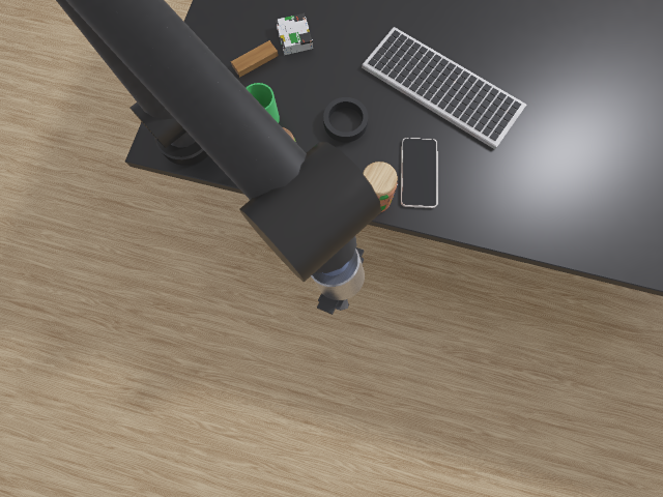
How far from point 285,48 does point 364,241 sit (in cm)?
72.8

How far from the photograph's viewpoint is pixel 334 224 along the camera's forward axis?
37.5 centimetres

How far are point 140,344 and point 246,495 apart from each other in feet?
1.98

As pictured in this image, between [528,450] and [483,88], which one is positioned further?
[528,450]

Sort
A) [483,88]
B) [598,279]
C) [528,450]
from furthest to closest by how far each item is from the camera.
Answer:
1. [528,450]
2. [483,88]
3. [598,279]

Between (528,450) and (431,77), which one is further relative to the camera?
(528,450)

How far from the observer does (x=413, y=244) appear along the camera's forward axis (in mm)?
1478

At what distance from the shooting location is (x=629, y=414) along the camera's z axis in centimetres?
132.5

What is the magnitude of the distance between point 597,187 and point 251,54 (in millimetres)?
823

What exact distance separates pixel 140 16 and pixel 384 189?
485 mm

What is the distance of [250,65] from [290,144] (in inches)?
25.82

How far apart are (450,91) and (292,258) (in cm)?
72.7

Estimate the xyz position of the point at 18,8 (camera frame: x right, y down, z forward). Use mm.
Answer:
(-1352, -1035, 1769)

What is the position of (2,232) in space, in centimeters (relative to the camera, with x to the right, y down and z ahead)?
(-121.7, -5.9, 151.6)

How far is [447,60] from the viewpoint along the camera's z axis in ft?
3.08

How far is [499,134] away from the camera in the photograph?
0.89 m

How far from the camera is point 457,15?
99.1cm

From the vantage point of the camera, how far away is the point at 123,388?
1.37 m

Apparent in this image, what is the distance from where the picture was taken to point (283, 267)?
1465mm

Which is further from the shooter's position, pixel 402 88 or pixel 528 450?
pixel 528 450

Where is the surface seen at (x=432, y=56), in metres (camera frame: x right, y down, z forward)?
(0.233, -0.443, 0.944)

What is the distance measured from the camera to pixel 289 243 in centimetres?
36.2

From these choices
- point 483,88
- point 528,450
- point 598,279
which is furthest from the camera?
point 528,450
